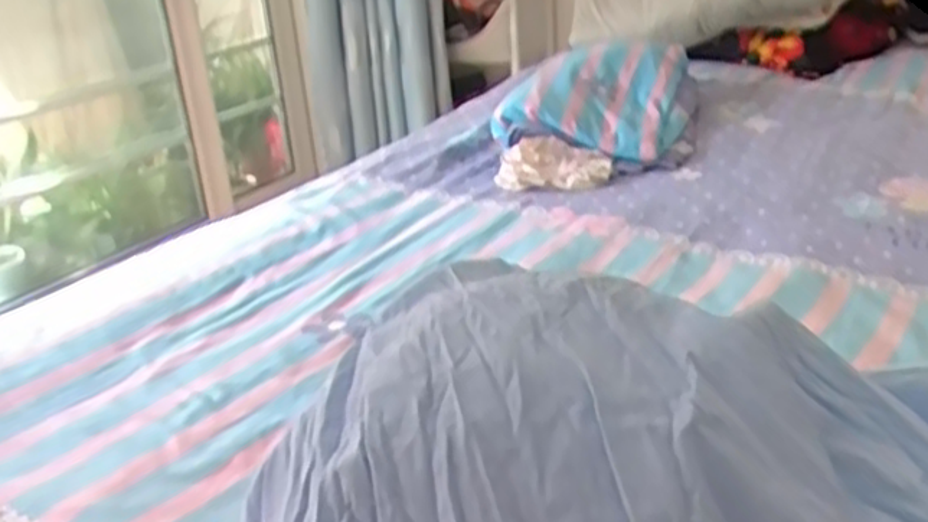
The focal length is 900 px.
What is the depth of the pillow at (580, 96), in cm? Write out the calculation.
Endpoints: (501, 101), (687, 124)
Actual size ~ 27.9 cm
Apparent size = sqrt((687 - 501)**2 + (124 - 101)**2) = 187 px
Depth = focal length * actual size / apparent size = 900 * 27.9 / 187 = 134.3 cm
